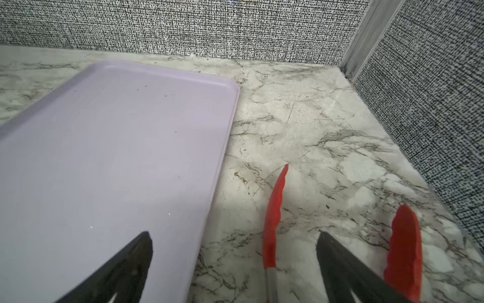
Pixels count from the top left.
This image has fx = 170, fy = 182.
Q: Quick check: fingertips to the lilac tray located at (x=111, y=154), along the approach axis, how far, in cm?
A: 11.1
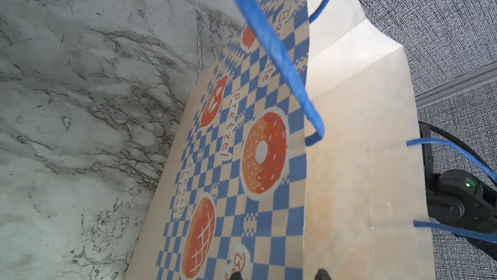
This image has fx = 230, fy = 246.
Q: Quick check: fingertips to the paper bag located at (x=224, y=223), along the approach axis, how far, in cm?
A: 4.1
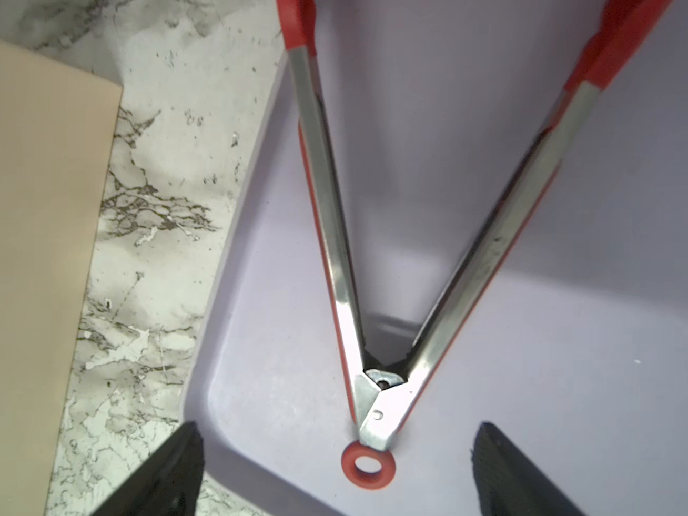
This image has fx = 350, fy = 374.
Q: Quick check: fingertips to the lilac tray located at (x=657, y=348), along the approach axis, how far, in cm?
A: 4.0
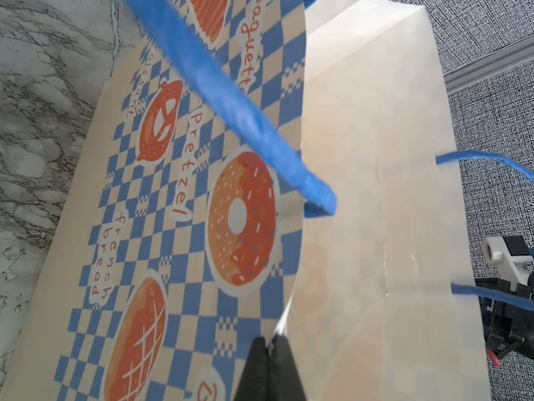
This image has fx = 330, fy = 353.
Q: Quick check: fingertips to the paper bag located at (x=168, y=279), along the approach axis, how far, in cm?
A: 3.0
